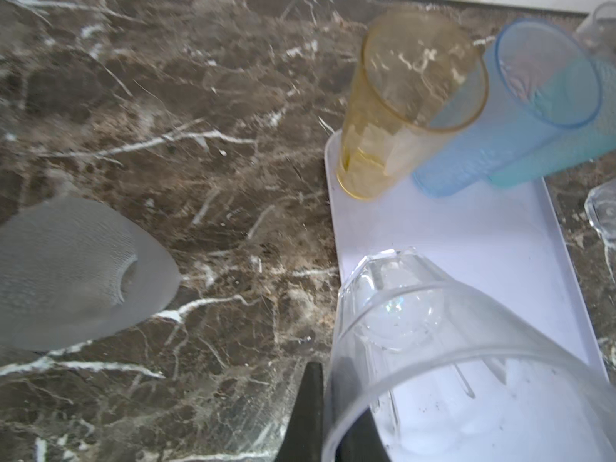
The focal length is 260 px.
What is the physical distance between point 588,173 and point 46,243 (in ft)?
1.836

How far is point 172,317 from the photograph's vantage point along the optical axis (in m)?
0.242

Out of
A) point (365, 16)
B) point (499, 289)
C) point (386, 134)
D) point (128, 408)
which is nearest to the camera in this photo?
point (386, 134)

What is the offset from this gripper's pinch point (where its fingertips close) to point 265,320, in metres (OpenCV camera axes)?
(-0.046, 0.027, 0.153)

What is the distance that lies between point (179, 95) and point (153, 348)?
239 mm

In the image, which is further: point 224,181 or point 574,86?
point 224,181

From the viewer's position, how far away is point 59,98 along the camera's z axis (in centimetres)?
28.0

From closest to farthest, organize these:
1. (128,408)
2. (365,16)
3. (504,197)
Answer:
(128,408)
(504,197)
(365,16)

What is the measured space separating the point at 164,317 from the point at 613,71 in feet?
1.462

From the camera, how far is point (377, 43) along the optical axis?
158mm

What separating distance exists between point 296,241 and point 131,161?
17.9cm

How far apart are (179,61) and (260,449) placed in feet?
1.225

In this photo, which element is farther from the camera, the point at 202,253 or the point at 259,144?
the point at 259,144

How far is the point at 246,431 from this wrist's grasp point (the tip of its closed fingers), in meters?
0.180

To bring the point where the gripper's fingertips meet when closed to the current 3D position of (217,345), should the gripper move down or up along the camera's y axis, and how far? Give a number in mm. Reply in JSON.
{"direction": "down", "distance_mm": 44}

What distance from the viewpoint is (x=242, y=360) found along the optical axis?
0.780ft

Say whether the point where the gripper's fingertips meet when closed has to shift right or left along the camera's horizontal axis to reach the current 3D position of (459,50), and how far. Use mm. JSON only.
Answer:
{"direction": "right", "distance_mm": 92}

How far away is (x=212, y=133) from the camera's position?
0.937 ft

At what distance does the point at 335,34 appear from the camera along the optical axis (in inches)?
13.09

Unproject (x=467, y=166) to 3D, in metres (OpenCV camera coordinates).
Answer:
(0.140, -0.053, 0.217)

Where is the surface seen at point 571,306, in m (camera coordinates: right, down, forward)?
(0.299, 0.080, 0.270)

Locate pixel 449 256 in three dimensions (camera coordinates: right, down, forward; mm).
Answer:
(156, 27, 273)

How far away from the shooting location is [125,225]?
0.534 feet

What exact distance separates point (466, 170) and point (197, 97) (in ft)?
0.932

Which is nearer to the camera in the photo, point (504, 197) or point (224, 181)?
point (224, 181)

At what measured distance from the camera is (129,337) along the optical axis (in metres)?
0.236

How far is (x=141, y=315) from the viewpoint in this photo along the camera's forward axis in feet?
0.656
